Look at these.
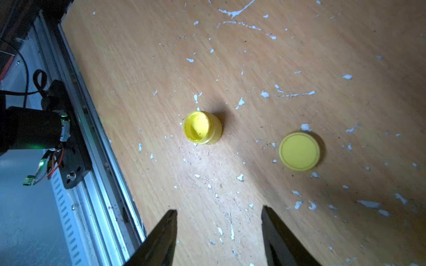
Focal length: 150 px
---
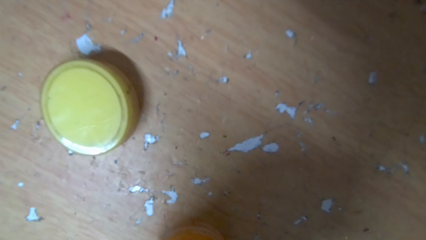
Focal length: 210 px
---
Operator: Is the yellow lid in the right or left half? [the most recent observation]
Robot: Left
